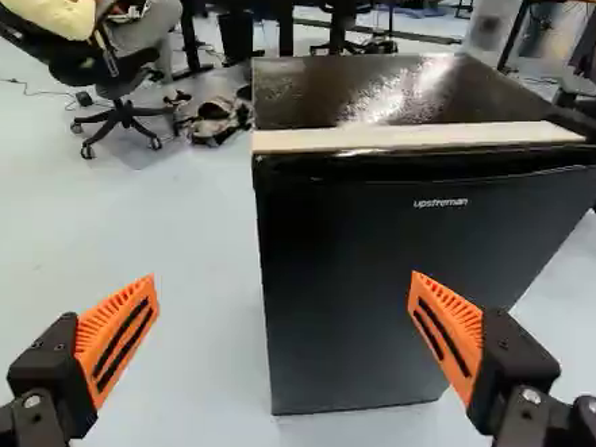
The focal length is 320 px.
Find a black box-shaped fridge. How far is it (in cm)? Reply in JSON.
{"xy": [379, 265], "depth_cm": 47.9}
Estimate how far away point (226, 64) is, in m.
3.361
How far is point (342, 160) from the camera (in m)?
0.378
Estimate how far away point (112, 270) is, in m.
1.252
